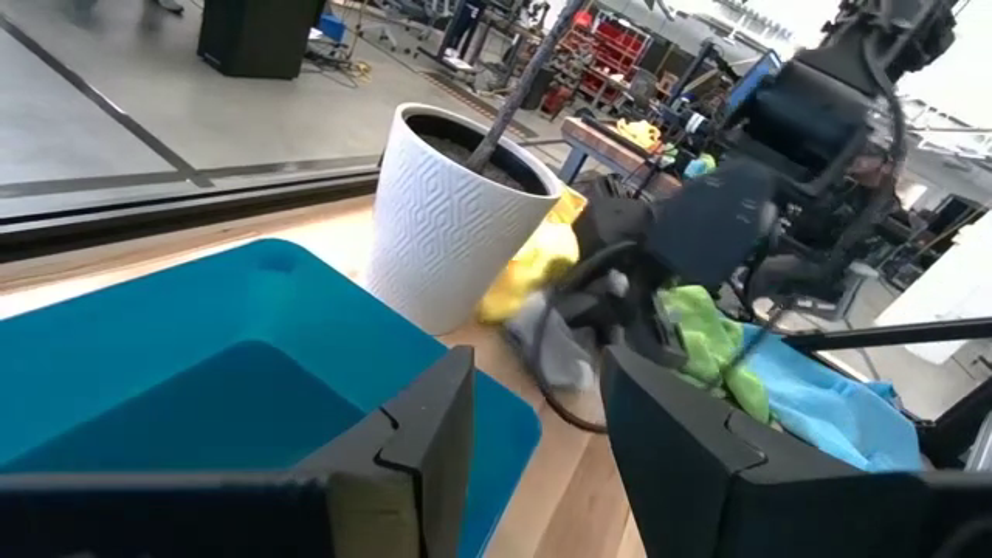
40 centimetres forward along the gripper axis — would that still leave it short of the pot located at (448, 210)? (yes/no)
no
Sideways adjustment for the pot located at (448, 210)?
Approximately 4.3 centimetres left.
